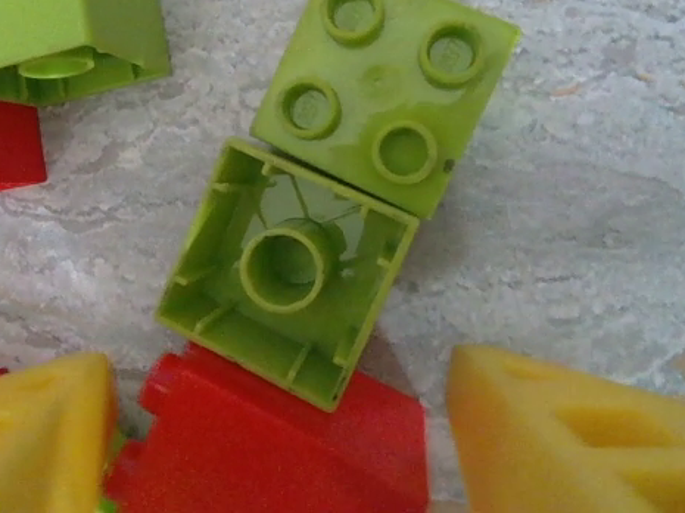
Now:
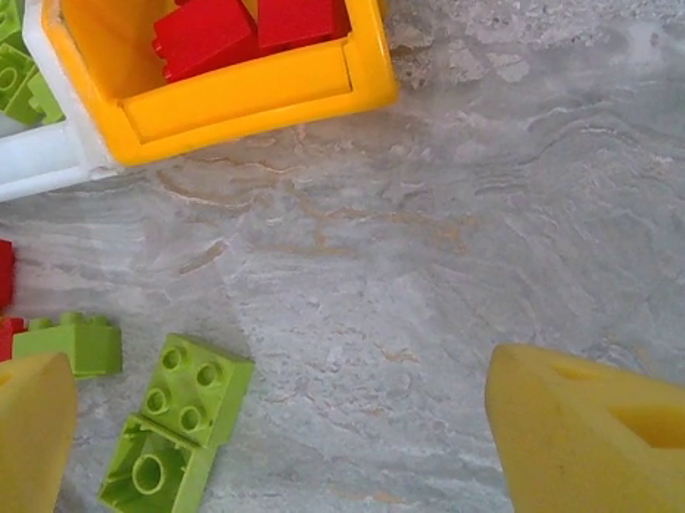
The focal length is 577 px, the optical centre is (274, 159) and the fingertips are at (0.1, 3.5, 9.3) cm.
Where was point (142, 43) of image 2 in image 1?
out of view
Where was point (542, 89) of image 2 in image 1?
out of view
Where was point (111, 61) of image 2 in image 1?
out of view
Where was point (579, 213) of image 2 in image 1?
out of view
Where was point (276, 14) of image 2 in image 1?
out of view
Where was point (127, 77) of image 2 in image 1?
out of view
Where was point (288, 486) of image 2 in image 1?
[598, 258]
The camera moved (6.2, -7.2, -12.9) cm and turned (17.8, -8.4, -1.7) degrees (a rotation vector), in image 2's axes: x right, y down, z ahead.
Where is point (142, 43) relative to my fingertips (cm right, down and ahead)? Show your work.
Same point in image 1: out of view, so can't triangulate
Depth by eye: about 26.4 cm
Right of the camera = (x - centre x) * depth / focal length = (142 - 274) * 26.4 / 577 = -6.0 cm
Down from the camera = (y - centre y) * depth / focal length = (43 - 159) * 26.4 / 577 = -5.3 cm
From the fingertips = (right, down, depth) - fingertips = (-6.0, -5.3, 26.4) - (0.1, 3.5, 9.3) = (-6.1, -8.8, 17.1) cm
Between the fingers? no
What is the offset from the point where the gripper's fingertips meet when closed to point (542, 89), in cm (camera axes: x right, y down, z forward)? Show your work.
Same point in image 1: out of view, so can't triangulate
Depth by eye: about 22.0 cm
Right of the camera = (x - centre x) * depth / focal length = (542 - 274) * 22.0 / 577 = 10.2 cm
Down from the camera = (y - centre y) * depth / focal length = (89 - 159) * 22.0 / 577 = -2.7 cm
From the fingertips = (right, down, depth) - fingertips = (10.2, -2.7, 22.0) - (0.1, 3.5, 9.3) = (10.1, -6.2, 12.7) cm
Between the fingers? no
